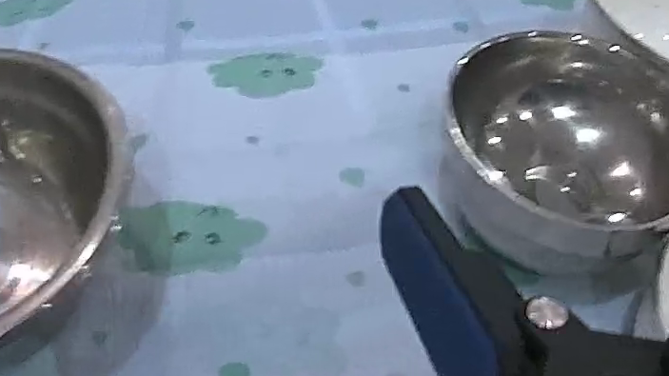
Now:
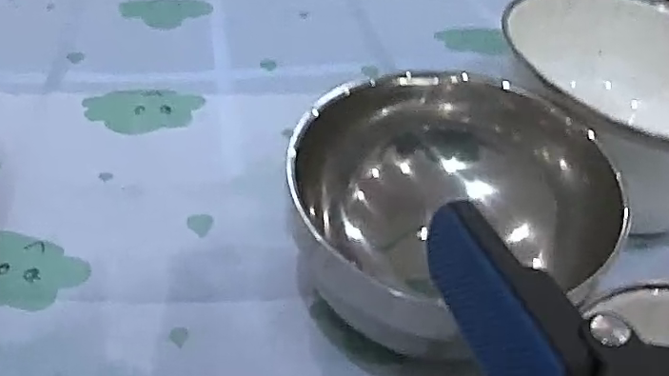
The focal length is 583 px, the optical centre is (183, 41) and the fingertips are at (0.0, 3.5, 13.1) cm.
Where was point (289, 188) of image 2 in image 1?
[451, 139]
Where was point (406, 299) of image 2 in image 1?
[568, 225]
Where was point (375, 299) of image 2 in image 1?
[540, 227]
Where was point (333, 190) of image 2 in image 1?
[475, 138]
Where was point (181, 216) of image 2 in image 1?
[333, 171]
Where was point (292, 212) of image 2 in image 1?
[445, 159]
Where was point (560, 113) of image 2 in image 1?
[648, 67]
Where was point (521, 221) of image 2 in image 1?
[621, 160]
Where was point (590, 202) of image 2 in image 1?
out of view
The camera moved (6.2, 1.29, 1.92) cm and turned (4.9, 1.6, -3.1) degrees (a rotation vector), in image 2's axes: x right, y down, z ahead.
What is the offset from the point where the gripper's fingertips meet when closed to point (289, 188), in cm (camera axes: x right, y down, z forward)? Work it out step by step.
Match in image 1: (451, 139)
Lens distortion: too large to triangulate
Estimated depth ≈ 18.3 cm
Right of the camera ≈ 3.5 cm
Down from the camera ≈ 4.8 cm
Offset = (right, down, depth) - fingertips = (3.5, 4.8, 18.3) - (0.0, 3.5, 13.1) = (3.5, 1.3, 5.2) cm
Between the fingers? no
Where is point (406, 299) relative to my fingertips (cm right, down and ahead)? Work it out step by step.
Match in image 1: (568, 225)
Lens distortion: too large to triangulate
Estimated depth ≈ 14.1 cm
Right of the camera ≈ 6.2 cm
Down from the camera ≈ 7.1 cm
Offset = (right, down, depth) - fingertips = (6.2, 7.1, 14.1) - (0.0, 3.5, 13.1) = (6.2, 3.6, 1.0) cm
Between the fingers? no
